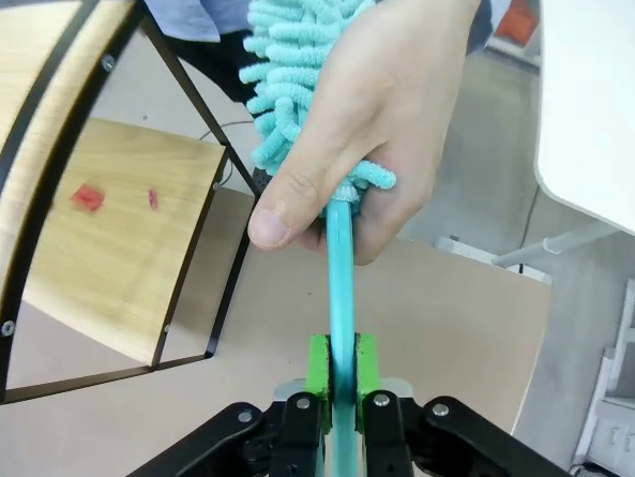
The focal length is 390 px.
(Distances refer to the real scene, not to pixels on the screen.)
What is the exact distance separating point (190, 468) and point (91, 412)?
1.730 feet

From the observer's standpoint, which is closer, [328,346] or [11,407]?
[328,346]

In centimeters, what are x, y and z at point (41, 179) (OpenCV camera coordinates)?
(-13.0, -2.8, 15.1)

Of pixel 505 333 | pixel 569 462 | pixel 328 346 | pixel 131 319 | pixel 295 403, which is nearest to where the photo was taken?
pixel 295 403

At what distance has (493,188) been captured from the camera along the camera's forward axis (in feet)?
4.16

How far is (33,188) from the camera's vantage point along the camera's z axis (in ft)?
0.49

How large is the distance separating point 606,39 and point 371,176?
0.65 meters

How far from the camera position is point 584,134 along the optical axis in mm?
446

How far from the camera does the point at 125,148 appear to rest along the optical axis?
34.6 cm

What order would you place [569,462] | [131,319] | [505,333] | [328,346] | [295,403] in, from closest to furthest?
[295,403] → [328,346] → [131,319] → [505,333] → [569,462]

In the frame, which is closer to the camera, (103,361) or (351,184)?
(351,184)

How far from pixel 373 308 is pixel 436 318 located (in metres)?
0.08

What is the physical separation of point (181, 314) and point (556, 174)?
20.56 inches

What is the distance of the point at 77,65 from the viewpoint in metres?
0.16

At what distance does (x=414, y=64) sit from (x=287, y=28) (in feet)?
0.21

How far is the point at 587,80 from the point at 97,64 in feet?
2.02

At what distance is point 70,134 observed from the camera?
0.526 ft

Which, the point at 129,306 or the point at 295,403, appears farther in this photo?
the point at 129,306

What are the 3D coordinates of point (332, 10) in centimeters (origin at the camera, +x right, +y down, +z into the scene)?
(0.7, -10.7, 16.2)

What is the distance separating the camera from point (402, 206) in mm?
164

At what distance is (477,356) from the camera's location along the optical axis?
43.5 centimetres

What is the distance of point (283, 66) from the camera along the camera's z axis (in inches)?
6.65

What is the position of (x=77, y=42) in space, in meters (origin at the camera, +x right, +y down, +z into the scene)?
(-0.128, -0.106, 0.163)
